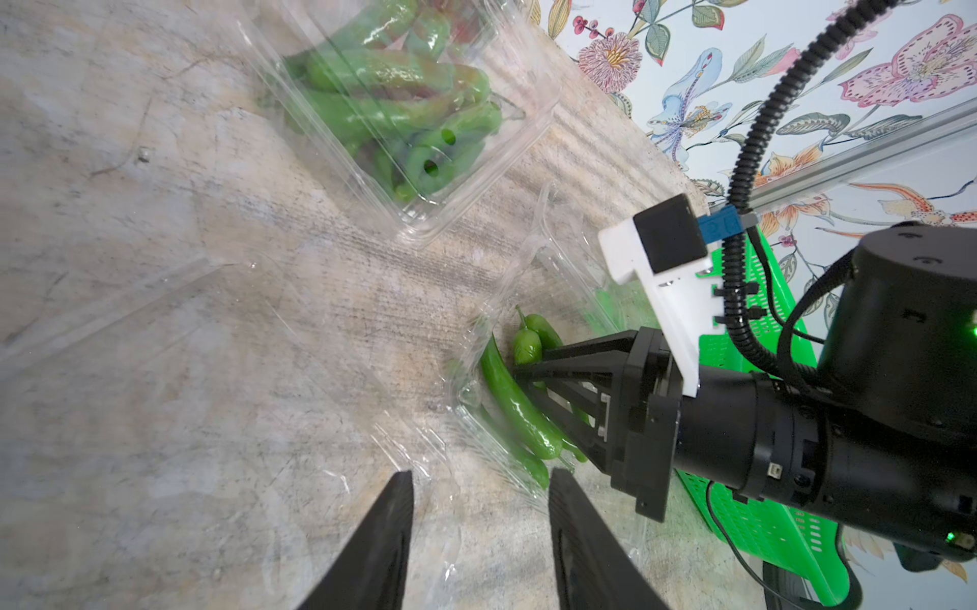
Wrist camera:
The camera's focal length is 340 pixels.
<question>how far ahead of the gripper tips is the green basket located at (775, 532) along its axis
In meters, please.</question>
<answer>The green basket: 0.117 m.</answer>
<question>side-to-side offset of the green basket from fingertips
In meters, please.</question>
<answer>Roughly 0.254 m right.</answer>
